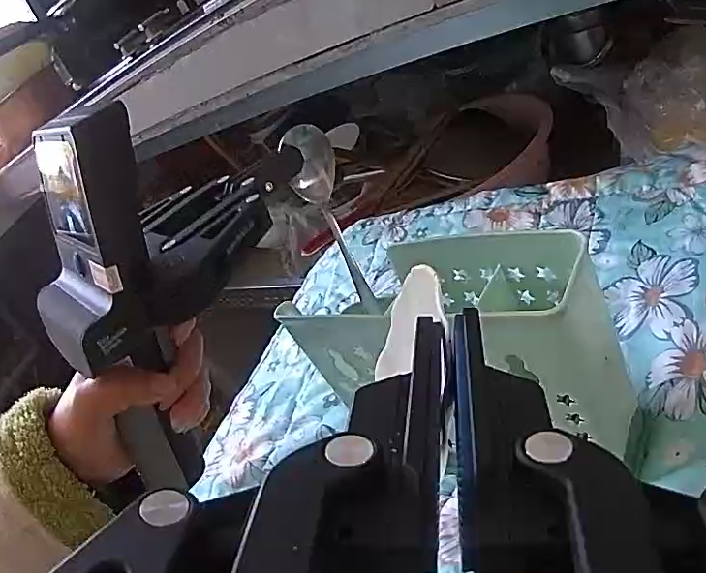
- distance from camera to point (15,188)? Reply in plain English.
- Seen from the camera, point (15,188) lies at a depth of 43.2 in.
- Range to point (489,168)? Reply in plain English.
- Measured from the camera, point (489,168) is 28.7 in away.
- What's the distance to the green caddy at (526,323) from the camera position? Reply in plain English.
- The camera is separated from the green caddy at (526,323) by 10.0 in.
- how far away is point (241,295) from the camera in this shot
Reply in plain English.
- The camera is separated from point (241,295) by 42.9 in.
- distance camera point (18,210)
Reply in plain English.
- Looking through the camera, point (18,210) is about 48.6 in away.
